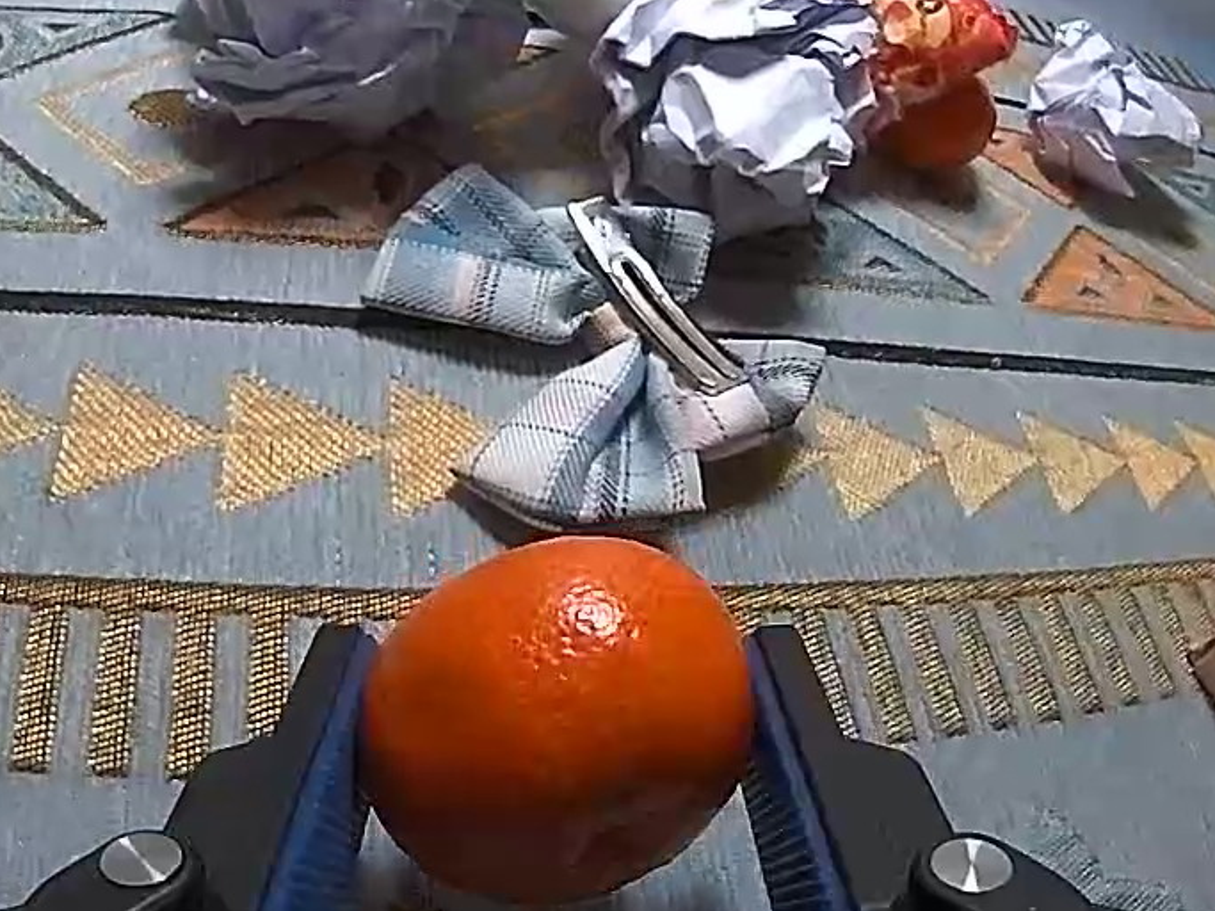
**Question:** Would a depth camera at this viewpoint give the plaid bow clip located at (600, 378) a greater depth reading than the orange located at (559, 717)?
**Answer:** yes

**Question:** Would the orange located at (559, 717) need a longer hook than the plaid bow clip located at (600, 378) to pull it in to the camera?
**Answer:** no

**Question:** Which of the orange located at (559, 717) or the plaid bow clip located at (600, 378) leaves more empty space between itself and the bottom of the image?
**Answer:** the plaid bow clip

